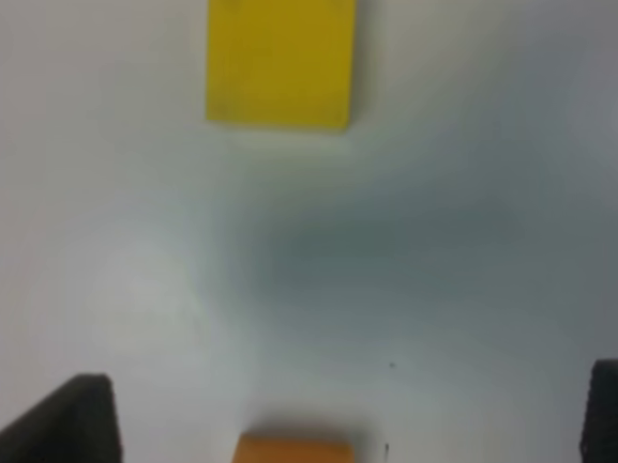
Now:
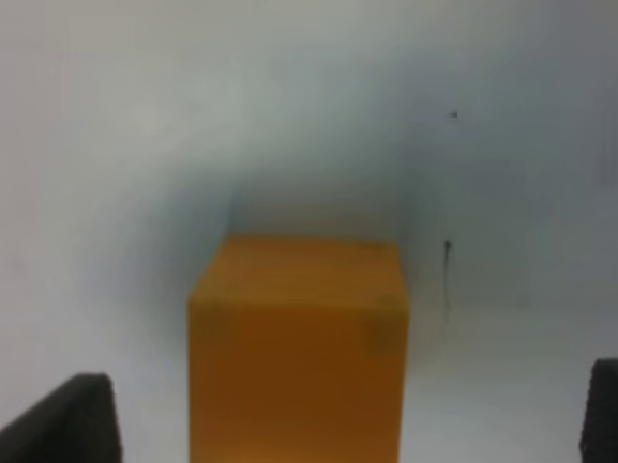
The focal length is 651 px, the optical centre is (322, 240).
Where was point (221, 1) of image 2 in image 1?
[239, 300]
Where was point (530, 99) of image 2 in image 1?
[431, 365]
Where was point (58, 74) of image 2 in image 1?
[132, 341]
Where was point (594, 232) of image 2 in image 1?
[475, 451]
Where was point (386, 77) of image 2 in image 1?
[340, 348]
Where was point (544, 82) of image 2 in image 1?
[439, 355]
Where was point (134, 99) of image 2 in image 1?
[179, 358]
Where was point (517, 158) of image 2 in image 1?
[424, 401]
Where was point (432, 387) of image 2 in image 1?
out of view
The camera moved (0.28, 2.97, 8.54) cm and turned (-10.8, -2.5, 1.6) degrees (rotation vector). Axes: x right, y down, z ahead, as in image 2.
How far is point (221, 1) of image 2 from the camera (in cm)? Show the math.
In image 1: (239, 300)
Lens distortion: small
Without the rotation = (239, 300) rotated by (10.8, 2.5, -1.6) degrees = (268, 179)
Parallax in y = 179 - 1 = 178 px
Pixels from centre = 179 - 240 = -61 px
Depth = (focal length · move down - pixels from centre · move ahead) / parallax = (651 · 2.97 - (-61) · 8.54) / 178 = (1933.47 - (-520.94)) / 178 = 2454.41 / 178 = 13.8 cm
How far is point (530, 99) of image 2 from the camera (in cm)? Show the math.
In image 1: (431, 365)
Lens distortion: small
Without the rotation = (431, 365) rotated by (10.8, 2.5, -1.6) degrees = (460, 238)
Parallax in y = 238 - 99 = 139 px
Pixels from centre = 238 - 240 = -2 px
Depth = (focal length · move down - pixels from centre · move ahead) / parallax = (651 · 2.97 - (-2) · 8.54) / 139 = (1933.47 - (-17.08)) / 139 = 1950.55 / 139 = 14.0 cm
